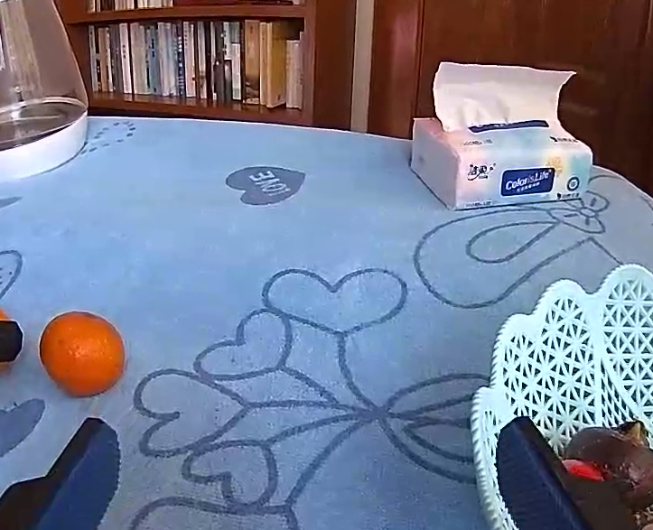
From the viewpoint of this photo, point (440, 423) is 22.0 centimeters away.
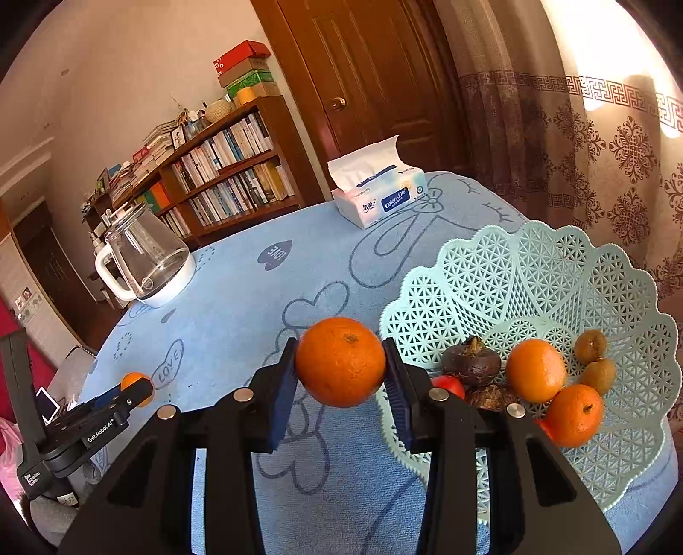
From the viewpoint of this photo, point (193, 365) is 27.0 centimeters away.
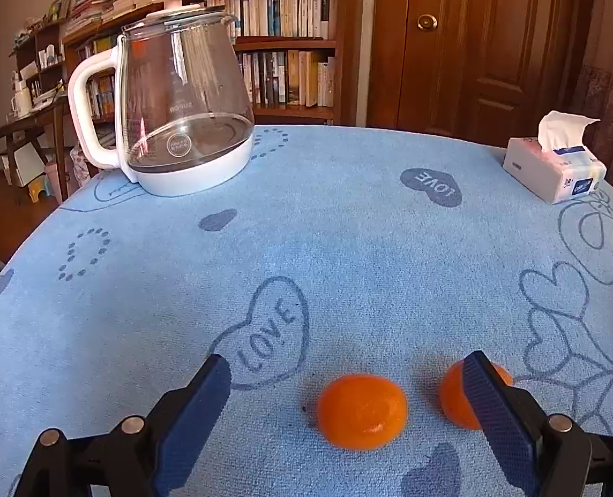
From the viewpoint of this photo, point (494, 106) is 103.7 centimeters away.
